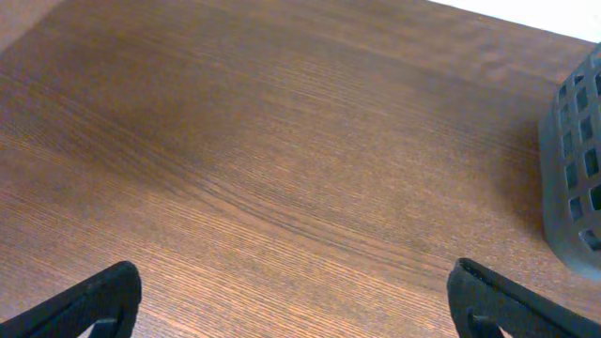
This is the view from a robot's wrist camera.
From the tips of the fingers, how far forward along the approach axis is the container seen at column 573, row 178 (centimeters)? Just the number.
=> 17.2
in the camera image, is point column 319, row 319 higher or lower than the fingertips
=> lower
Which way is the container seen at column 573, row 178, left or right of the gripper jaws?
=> right
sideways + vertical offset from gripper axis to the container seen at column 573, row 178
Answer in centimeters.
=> right 24.7; down 5.6
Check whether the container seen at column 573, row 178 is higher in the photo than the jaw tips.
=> yes
